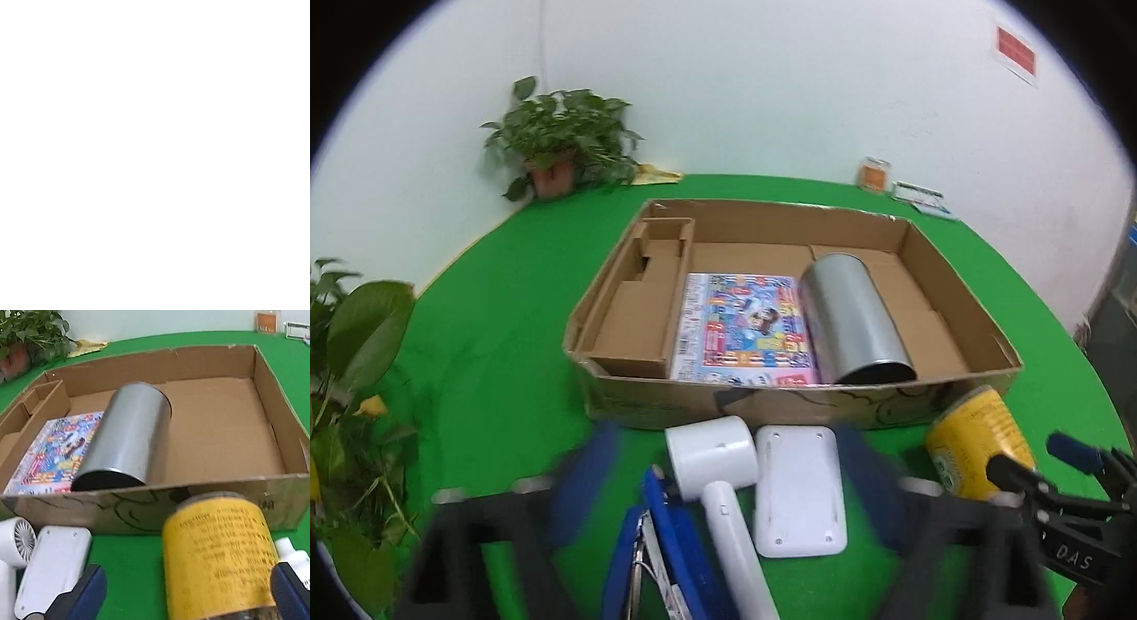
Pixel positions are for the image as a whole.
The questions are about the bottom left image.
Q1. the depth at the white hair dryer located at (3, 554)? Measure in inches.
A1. 9.1

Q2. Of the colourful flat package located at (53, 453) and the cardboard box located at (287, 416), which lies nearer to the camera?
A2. cardboard box

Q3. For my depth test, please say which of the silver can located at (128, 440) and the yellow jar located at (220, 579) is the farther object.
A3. silver can

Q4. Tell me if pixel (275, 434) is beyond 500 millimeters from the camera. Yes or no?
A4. No.

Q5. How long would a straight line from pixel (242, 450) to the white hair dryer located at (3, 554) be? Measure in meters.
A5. 0.316

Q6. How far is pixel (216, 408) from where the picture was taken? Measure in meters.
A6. 0.410

